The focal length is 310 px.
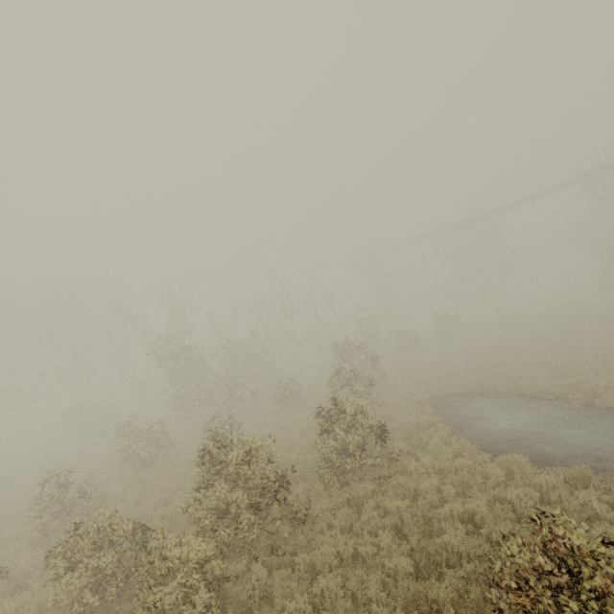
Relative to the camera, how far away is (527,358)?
64.8 feet

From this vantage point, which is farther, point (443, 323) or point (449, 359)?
point (443, 323)

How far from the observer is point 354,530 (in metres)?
7.82

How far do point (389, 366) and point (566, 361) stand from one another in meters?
11.6

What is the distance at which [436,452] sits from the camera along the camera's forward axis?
35.7ft

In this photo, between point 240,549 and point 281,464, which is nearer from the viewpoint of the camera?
point 240,549

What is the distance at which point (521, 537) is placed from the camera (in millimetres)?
4691

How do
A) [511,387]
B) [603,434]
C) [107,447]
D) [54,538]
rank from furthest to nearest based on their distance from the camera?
1. [107,447]
2. [511,387]
3. [603,434]
4. [54,538]

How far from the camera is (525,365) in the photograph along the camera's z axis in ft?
61.5

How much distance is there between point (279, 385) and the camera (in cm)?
1977

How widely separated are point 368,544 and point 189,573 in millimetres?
4085

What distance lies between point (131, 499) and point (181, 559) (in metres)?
6.84

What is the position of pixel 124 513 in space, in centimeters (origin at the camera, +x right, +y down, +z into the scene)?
(-620, 702, 1042)

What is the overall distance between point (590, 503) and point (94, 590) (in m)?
12.1

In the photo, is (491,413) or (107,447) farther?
(107,447)

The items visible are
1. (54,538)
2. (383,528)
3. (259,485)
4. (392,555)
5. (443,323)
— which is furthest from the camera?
(443,323)

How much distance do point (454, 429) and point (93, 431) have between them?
22.6 metres

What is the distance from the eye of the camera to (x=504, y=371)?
58.1 ft

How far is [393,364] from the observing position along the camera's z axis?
1034 inches

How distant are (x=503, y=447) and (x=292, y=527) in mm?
8006
